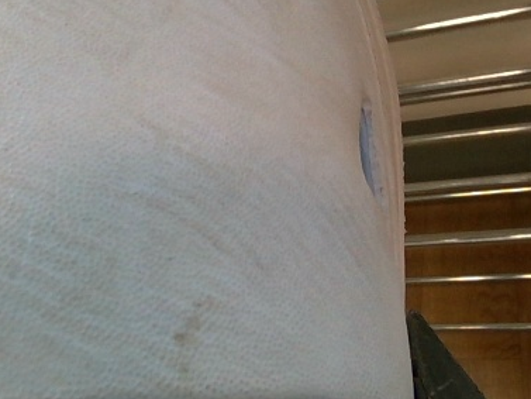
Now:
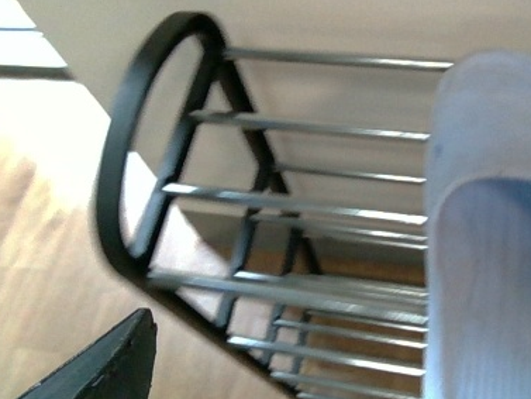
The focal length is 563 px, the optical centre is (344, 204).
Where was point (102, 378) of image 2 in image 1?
on the gripper
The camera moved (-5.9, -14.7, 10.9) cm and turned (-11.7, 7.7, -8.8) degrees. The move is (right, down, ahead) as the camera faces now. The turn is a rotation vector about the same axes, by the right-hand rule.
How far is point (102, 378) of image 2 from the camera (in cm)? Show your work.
Match in image 1: it moves with the camera, so can't triangulate
Depth: about 8.0 cm
